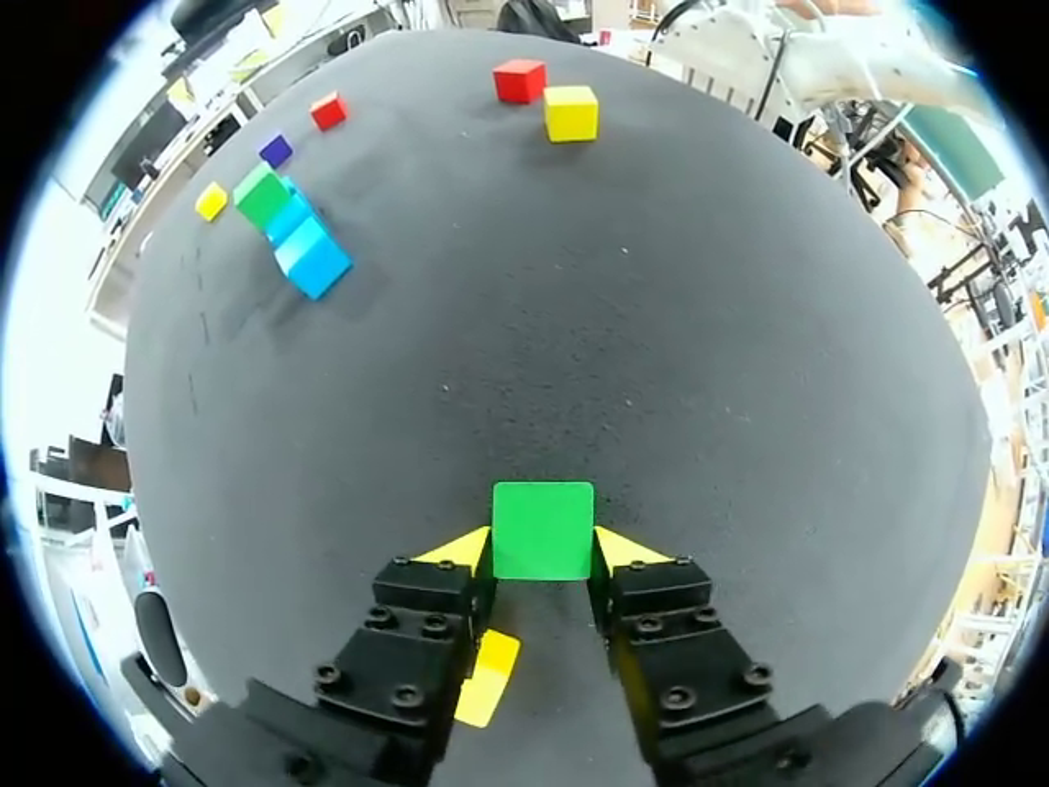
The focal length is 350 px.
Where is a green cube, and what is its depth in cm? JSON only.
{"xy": [543, 530], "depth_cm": 9.2}
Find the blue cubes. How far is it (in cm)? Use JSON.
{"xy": [308, 253], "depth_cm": 13.4}
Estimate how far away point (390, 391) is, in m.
0.14
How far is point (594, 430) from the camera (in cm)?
13.1
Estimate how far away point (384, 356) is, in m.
0.15
